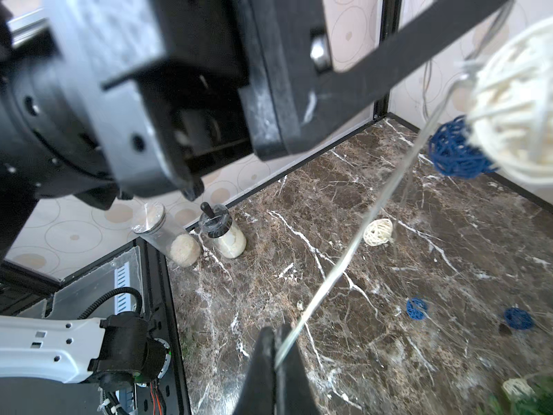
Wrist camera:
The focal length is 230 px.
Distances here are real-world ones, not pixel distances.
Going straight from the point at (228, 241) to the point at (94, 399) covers 34.8 cm.
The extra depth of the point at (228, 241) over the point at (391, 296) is 8.4 cm.
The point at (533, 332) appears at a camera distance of 33.5 cm.
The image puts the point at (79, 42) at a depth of 3.8 cm.
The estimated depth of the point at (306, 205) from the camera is 55.8 cm.
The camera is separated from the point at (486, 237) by 42.3 cm.
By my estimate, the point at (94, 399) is 41.8 cm from the camera.
